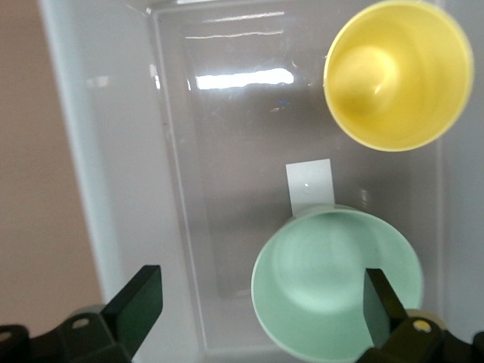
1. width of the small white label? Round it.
3 cm
